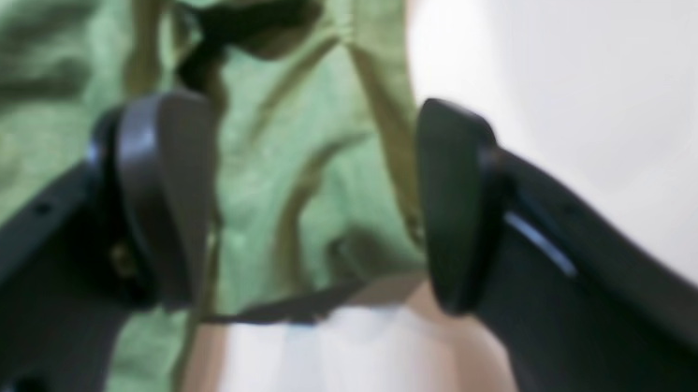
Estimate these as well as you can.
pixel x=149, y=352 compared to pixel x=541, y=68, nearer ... pixel x=149, y=352
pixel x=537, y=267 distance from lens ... 79 millimetres
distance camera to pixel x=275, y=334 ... 176 millimetres
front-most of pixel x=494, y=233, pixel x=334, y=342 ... pixel x=494, y=233
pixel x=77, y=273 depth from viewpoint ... 75 millimetres
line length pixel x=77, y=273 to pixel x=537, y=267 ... 69 millimetres
